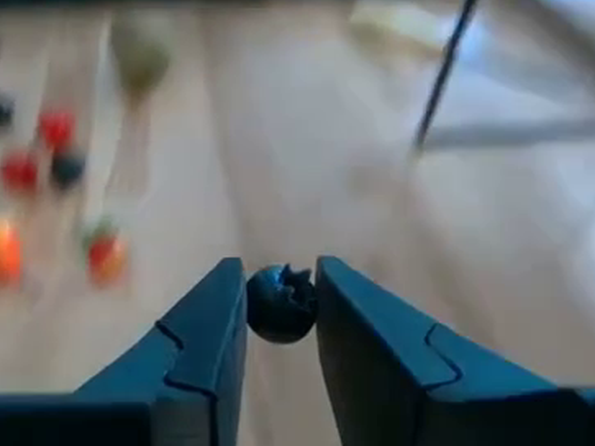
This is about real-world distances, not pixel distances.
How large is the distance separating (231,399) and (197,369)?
0.012 metres

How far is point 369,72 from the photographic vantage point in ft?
1.548

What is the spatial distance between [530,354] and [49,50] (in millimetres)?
443

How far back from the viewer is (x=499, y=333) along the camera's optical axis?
303 mm

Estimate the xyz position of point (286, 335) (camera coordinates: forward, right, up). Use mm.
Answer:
(106, -3, -22)

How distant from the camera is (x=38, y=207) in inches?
12.96

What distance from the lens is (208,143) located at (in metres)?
0.388

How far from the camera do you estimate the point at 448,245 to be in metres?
0.343

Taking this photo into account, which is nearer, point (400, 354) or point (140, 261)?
point (400, 354)

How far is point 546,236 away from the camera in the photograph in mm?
356

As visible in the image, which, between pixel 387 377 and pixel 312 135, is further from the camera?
pixel 312 135

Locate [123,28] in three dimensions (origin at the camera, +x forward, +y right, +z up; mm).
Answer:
(415, -141, 158)

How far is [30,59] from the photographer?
1.459ft

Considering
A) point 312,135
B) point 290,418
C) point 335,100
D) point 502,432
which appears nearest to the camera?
point 502,432

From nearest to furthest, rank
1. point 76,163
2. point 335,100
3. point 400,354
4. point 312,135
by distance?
1. point 400,354
2. point 76,163
3. point 312,135
4. point 335,100

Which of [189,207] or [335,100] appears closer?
[189,207]

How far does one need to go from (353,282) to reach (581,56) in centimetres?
52.1

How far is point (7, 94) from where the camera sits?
0.408m

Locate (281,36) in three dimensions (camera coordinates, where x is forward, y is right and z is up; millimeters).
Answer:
(504, -16, 178)

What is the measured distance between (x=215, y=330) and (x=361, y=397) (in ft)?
0.086

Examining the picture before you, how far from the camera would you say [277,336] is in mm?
106

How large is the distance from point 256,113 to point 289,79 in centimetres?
5.8

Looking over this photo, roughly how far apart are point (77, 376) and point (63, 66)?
0.296m
